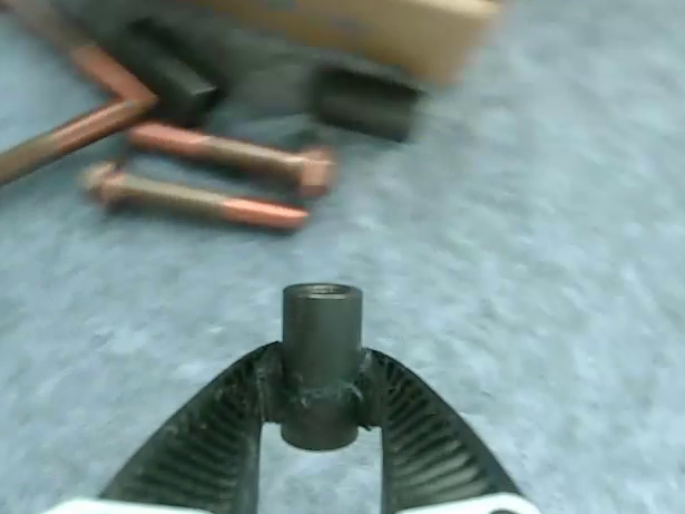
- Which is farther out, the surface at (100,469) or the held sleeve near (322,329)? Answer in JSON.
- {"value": "surface at (100,469)"}
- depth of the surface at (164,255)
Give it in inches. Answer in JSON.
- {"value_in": 7.2}
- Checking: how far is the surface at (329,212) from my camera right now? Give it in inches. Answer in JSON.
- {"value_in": 7.1}
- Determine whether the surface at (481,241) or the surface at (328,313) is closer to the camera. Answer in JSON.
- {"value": "surface at (328,313)"}
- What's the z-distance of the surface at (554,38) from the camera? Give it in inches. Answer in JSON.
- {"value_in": 6.9}
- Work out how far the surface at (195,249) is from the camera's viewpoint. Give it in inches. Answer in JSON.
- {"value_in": 7.2}
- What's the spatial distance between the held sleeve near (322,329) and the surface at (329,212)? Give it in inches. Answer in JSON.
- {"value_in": 3.1}
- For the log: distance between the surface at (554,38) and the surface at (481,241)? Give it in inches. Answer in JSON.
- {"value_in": 2.9}
